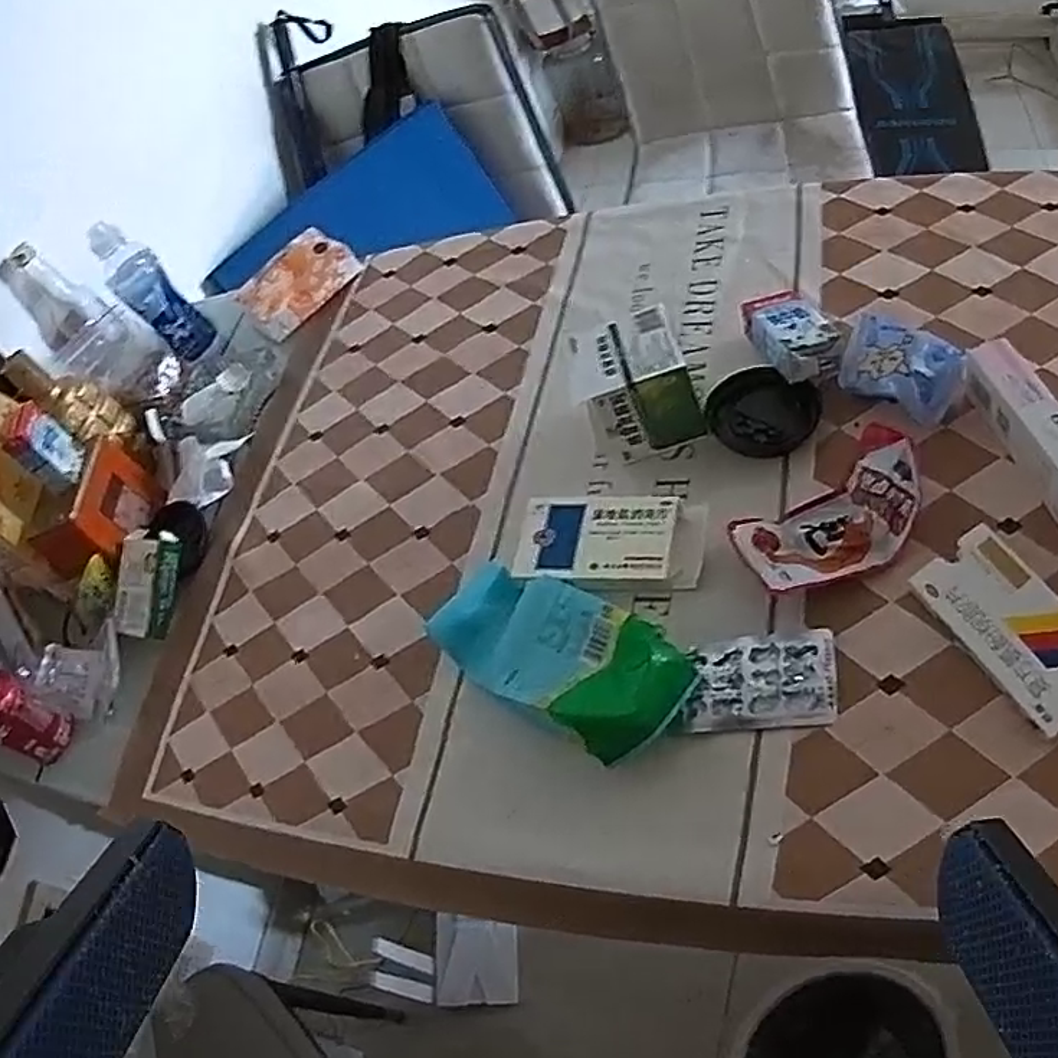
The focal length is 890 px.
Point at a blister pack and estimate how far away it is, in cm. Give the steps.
Position in the image: (759, 683)
Endpoints: (698, 686), (835, 677)
Span in pixels = √((835 − 698)² + (686 − 677)²) = 137 px
Physical span ≈ 8.9 cm
Distance = focal length × physical span ÷ span in pixels = 890 × 8.9 ÷ 137 = 57.8 cm
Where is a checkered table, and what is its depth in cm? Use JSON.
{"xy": [344, 605], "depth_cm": 73.1}
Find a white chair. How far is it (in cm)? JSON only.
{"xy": [723, 29], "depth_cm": 128.0}
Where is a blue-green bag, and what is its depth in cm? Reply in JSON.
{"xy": [569, 654], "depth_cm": 58.2}
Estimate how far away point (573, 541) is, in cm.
67.9
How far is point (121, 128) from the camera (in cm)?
100.4
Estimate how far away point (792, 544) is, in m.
0.603
